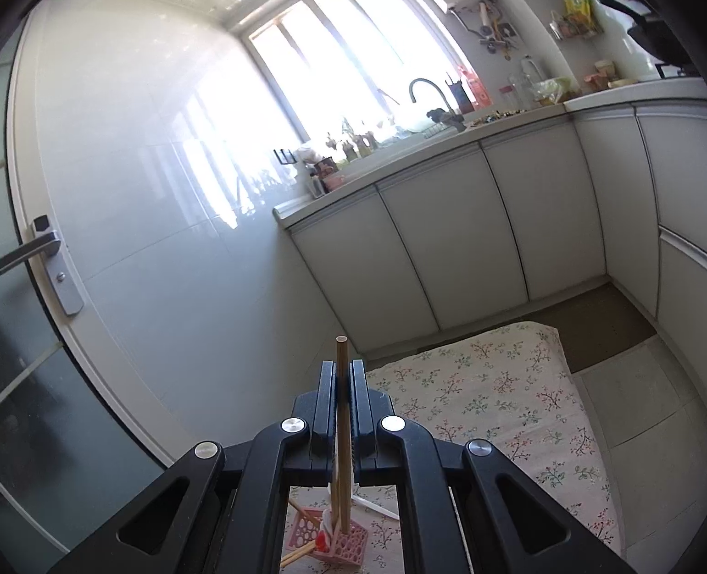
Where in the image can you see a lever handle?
[28, 251]

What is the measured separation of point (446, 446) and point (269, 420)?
2.538 ft

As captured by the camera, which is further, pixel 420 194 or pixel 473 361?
pixel 420 194

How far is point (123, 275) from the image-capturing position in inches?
18.37

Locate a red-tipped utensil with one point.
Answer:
(323,541)

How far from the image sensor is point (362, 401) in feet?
0.307

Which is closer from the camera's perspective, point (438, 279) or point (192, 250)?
point (192, 250)

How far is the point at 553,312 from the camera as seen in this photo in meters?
0.976

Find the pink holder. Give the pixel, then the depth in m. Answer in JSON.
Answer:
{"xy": [346, 539], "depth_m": 0.272}

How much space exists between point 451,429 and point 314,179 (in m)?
1.285

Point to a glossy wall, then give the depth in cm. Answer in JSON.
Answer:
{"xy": [168, 217], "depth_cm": 61.9}

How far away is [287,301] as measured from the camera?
0.982 m

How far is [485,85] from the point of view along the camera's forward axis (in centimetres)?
106.9

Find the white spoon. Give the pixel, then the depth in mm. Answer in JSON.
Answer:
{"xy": [374, 506], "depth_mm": 367}

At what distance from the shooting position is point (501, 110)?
43.48 inches

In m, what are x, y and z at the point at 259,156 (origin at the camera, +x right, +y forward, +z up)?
(-0.410, 1.104, 0.585)

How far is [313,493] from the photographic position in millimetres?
436

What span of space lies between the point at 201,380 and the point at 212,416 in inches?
3.60

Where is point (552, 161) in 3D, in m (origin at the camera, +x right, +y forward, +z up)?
(0.703, 0.735, 0.449)

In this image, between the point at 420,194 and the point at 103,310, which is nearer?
the point at 103,310

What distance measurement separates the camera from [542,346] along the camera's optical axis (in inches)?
19.31

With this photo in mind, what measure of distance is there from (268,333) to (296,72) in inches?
63.59

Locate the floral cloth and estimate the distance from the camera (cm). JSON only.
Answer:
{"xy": [498, 400], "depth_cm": 45.1}
